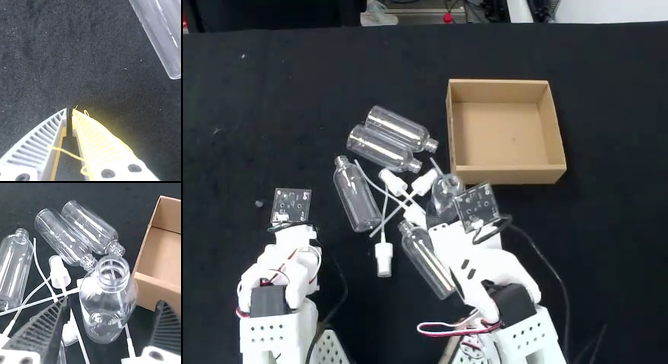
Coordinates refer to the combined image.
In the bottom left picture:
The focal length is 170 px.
Query: How far into the scene is the box @ (176, 251), counting from the camera? Tell me briefly.
Result: Depth: 24.3 cm.
Query: How far into the scene is the spot at pixel (178, 250), counting from the camera? Tell me briefly.
Result: Depth: 24.4 cm.
Query: How far into the scene is the spot at pixel (76, 191), counting from the camera? Tell me briefly.
Result: Depth: 31.3 cm.
